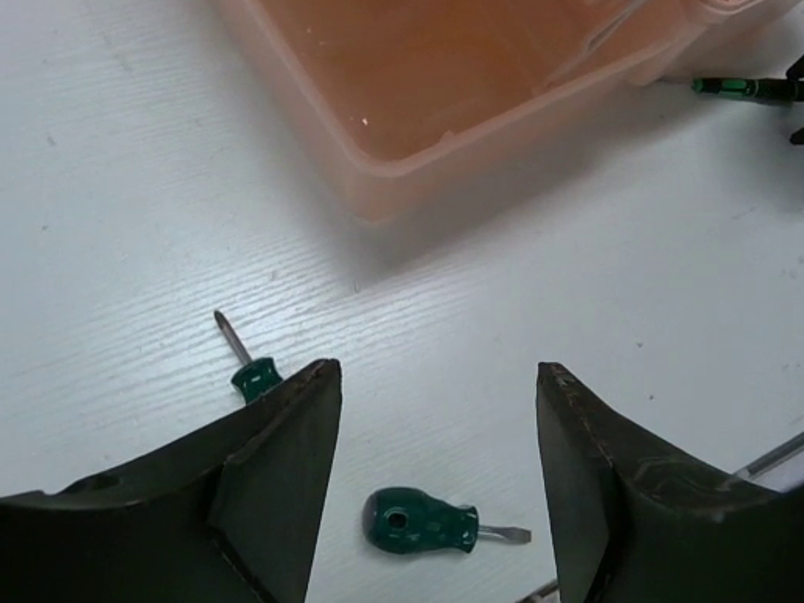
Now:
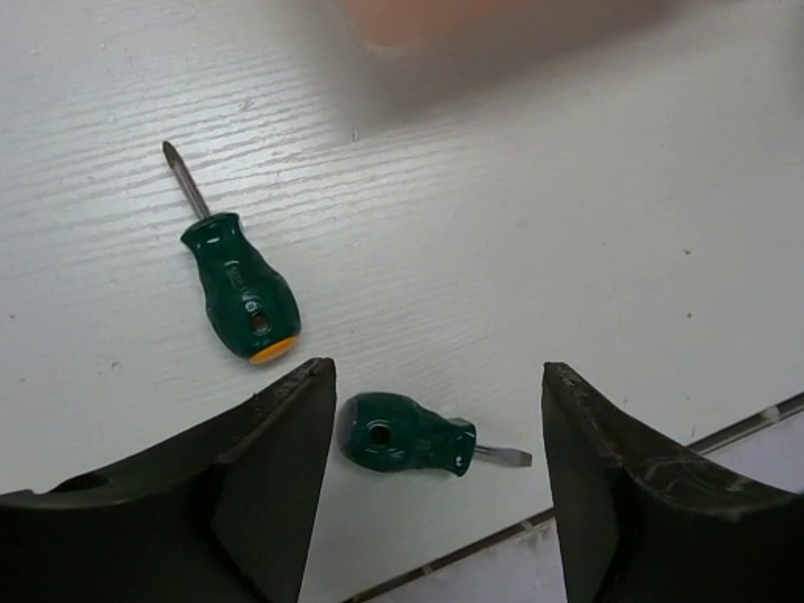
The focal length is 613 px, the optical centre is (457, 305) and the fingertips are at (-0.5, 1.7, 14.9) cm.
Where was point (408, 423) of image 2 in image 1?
[420, 510]
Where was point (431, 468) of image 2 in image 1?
[443, 548]
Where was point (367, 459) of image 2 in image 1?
[390, 543]
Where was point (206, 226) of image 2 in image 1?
[249, 368]
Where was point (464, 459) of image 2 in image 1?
[469, 535]
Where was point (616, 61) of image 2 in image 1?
[556, 204]
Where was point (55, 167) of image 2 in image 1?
[136, 339]
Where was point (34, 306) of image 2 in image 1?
[122, 447]
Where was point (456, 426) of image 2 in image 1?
[460, 509]
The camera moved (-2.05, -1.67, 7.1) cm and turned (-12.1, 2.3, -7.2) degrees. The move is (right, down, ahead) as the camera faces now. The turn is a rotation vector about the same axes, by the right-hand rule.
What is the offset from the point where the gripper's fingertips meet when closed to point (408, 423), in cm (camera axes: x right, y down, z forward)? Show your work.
In image 1: (420, 510)
Lens distortion: small
Without the rotation = (420, 510) rotated by (12.1, -2.3, 7.2) degrees = (381, 367)
Disparity in y = 367 − 423 = -56 px
Pixels from centre = 367 − 305 = 62 px
Depth = (focal length × move down − pixels from centre × move ahead) ÷ disparity = (613 × (-1.67) − 62 × 7.1) ÷ (-56) = (-1023.71 − 440.2) ÷ (-56) = -1463.91 ÷ (-56) = 26.1 cm
Right of the camera = (x − centre x) × depth ÷ focal length = (408 − 457) × 26.1 ÷ 613 = -2.1 cm
Down from the camera = (y − centre y) × depth ÷ focal length = (423 − 305) × 26.1 ÷ 613 = 5.0 cm
Offset = (right, down, depth) − fingertips = (-2.1, 5.0, 26.1) − (-0.5, 1.7, 14.9) = (-1.6, 3.3, 11.2) cm
Between the fingers? no
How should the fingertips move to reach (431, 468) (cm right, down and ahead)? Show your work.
In image 1: (443, 548)
Lens distortion: small
Without the rotation = (443, 548) rotated by (12.1, -2.3, 7.2) degrees = (399, 404)
Disparity in y = 404 − 468 = -64 px
Pixels from centre = 404 − 305 = 99 px
Depth = (focal length × move down − pixels from centre × move ahead) ÷ disparity = (613 × (-1.67) − 99 × 7.1) ÷ (-64) = (-1023.71 − 702.9) ÷ (-64) = -1726.61 ÷ (-64) = 27.0 cm
Right of the camera = (x − centre x) × depth ÷ focal length = (431 − 457) × 27.0 ÷ 613 = -1.1 cm
Down from the camera = (y − centre y) × depth ÷ focal length = (468 − 305) × 27.0 ÷ 613 = 7.2 cm
Offset = (right, down, depth) − fingertips = (-1.1, 7.2, 27.0) − (-0.5, 1.7, 14.9) = (-0.6, 5.5, 12.1) cm
Between the fingers? no
